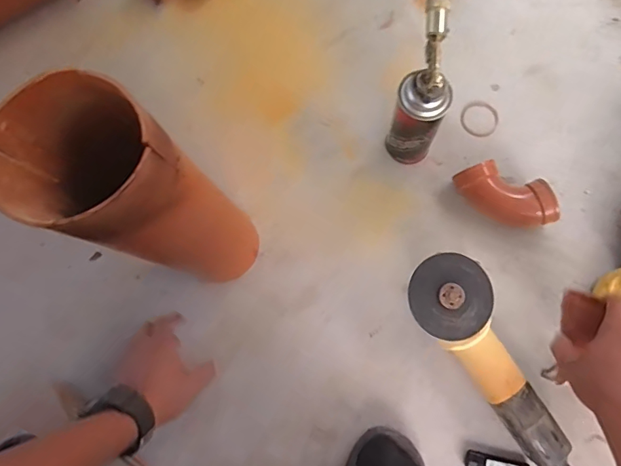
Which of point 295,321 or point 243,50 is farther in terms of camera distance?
point 243,50

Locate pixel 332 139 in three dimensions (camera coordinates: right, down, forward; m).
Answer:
(0.034, -0.142, 0.679)

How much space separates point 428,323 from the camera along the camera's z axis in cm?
53.1

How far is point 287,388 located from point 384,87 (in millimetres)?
449

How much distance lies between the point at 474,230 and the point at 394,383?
0.24 m

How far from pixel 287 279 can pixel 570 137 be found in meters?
0.47

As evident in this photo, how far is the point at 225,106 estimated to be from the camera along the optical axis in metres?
0.70

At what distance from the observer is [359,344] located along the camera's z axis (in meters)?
0.62

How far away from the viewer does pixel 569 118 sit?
0.65 m

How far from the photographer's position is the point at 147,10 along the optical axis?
28.31 inches

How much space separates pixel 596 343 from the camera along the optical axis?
46.6 cm

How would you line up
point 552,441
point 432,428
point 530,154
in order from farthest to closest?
point 530,154 > point 432,428 > point 552,441

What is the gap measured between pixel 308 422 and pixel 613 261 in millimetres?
470

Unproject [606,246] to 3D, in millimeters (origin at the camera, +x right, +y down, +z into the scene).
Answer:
(421, 20, 620)

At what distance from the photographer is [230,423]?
60.9cm

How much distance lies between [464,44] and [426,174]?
0.758 ft

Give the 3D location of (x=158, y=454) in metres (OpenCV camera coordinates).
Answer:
(-0.180, 0.265, 0.596)

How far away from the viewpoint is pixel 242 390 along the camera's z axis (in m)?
0.61

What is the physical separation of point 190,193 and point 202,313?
1.022 feet

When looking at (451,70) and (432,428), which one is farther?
(451,70)

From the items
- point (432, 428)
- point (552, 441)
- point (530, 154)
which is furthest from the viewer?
point (530, 154)

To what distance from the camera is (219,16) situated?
71.6cm
